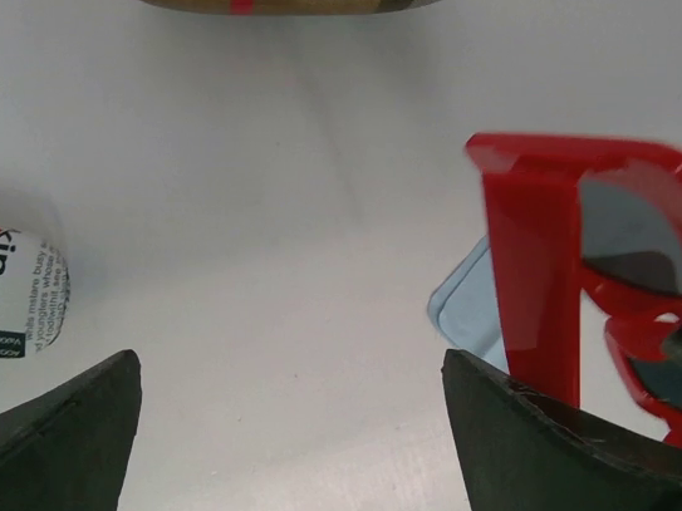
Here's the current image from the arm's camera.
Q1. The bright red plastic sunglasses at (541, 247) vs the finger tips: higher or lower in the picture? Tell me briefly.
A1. The bright red plastic sunglasses at (541, 247) is higher in the picture.

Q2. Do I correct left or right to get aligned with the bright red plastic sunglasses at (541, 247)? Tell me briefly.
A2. Measured against the claw, the bright red plastic sunglasses at (541, 247) lies right.

